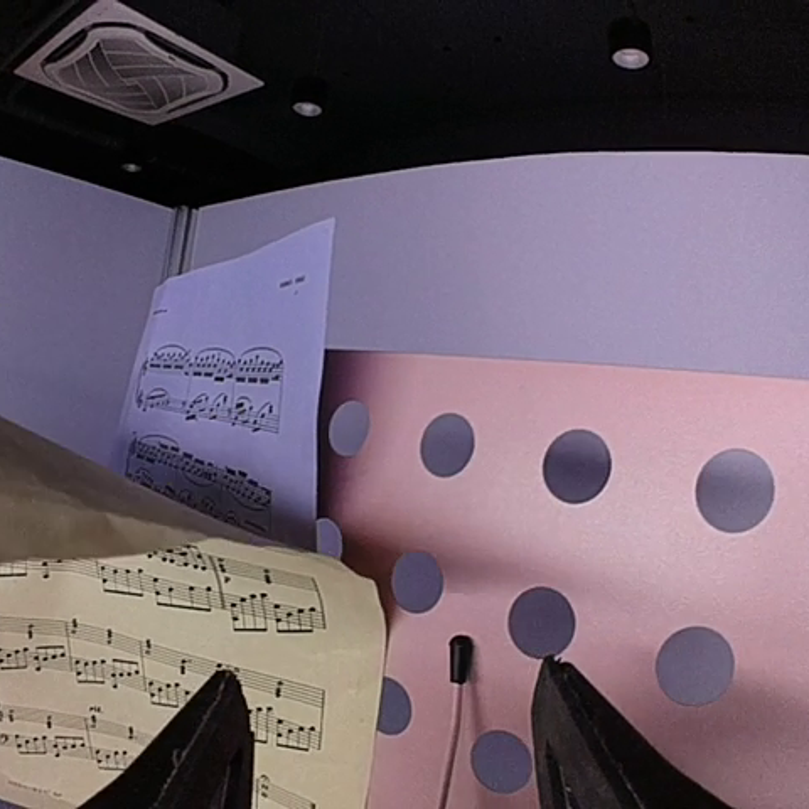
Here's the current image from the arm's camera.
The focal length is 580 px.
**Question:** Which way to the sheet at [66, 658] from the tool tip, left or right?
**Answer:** The side of the gripper that the sheet at [66, 658] is on is the left.

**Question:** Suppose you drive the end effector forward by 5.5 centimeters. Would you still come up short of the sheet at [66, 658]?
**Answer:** Yes.

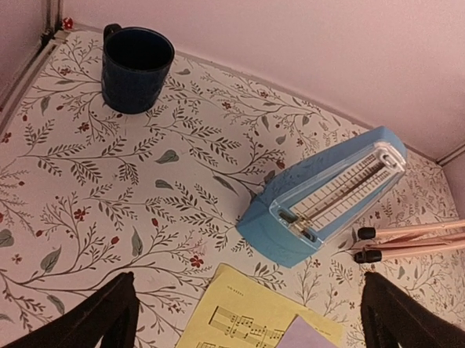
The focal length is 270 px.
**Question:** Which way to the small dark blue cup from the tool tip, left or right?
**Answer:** The side of the gripper that the small dark blue cup is on is the left.

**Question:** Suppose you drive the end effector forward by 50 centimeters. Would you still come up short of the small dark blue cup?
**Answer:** No.

